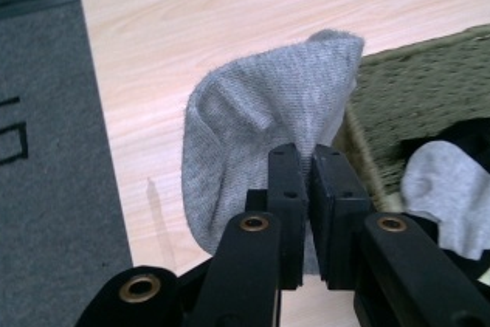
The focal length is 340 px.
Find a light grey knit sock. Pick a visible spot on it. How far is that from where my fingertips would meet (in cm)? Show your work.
Where the fingertips would meet: pixel (310, 179), depth ≈ 11.2 cm
Light grey knit sock: pixel (267, 101), depth ≈ 12.9 cm
Forward = object depth - fingertip depth = 12.9 - 11.2 = 1.7 cm
Right of the fingertips ≈ -1.5 cm
Down from the fingertips ≈ -3.0 cm
Total distance = √(forward² + right² + down²) = √(1.7² + (-1.5)² + (-3.0)²) = 3.8 cm
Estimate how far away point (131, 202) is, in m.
0.314
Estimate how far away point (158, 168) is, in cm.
32.1
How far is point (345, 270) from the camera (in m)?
0.089
